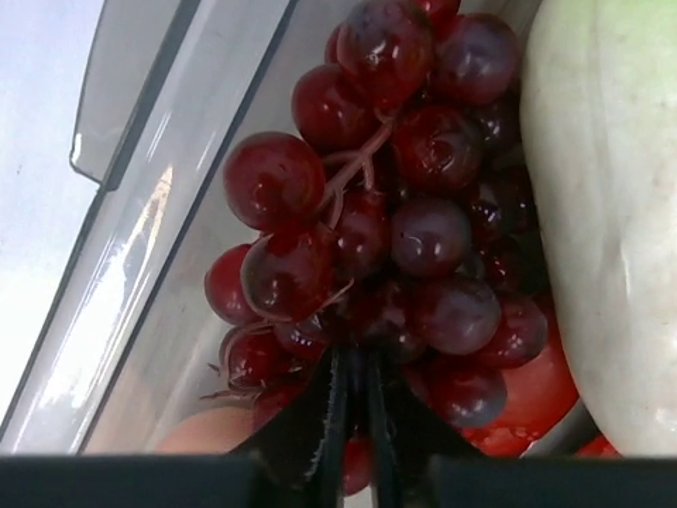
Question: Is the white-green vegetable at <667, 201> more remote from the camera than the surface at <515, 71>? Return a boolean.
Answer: False

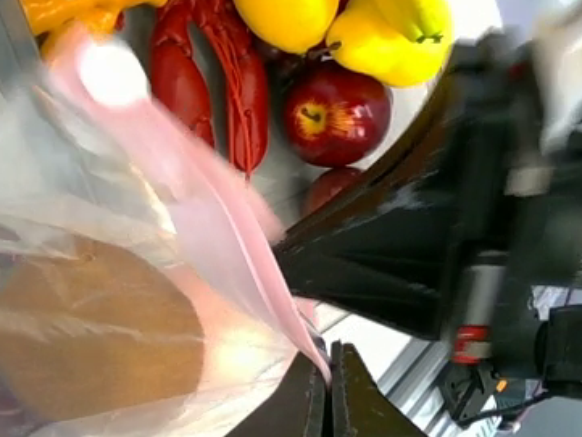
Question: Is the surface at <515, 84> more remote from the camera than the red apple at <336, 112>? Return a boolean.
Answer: False

